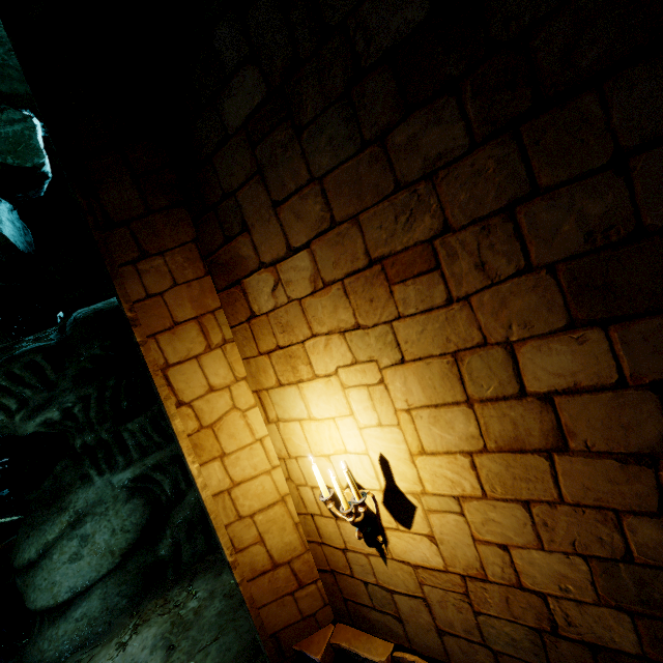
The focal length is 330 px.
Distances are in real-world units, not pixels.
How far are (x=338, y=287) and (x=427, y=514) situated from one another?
5.94 ft

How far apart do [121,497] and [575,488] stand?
23.7 ft

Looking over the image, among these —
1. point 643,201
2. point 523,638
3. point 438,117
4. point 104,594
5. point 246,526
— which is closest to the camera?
point 643,201

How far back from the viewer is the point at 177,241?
3.04m

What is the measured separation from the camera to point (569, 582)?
2018mm

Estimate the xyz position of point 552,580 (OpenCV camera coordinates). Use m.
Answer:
(1.38, 1.56, 2.07)

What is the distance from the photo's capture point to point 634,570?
1.79m

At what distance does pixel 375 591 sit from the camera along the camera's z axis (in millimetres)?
3070

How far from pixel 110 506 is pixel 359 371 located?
6364 mm

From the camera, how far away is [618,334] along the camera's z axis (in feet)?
5.09

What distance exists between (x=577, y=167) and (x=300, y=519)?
11.7 feet

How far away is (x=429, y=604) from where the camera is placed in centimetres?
274

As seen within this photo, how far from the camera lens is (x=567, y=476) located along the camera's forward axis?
1.85 m

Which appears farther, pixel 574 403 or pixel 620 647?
pixel 620 647

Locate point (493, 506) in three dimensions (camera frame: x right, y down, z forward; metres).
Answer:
(1.05, 1.13, 2.15)

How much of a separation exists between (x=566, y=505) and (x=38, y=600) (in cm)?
810

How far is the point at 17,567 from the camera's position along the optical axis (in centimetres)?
584

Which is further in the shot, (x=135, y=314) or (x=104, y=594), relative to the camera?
(x=104, y=594)

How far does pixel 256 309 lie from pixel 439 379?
1.63 metres

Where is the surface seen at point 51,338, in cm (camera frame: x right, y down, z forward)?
(-523, 13, 618)

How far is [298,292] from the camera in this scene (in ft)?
8.43

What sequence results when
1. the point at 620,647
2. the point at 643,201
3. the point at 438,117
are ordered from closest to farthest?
the point at 643,201, the point at 438,117, the point at 620,647

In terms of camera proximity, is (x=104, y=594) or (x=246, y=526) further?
(x=104, y=594)
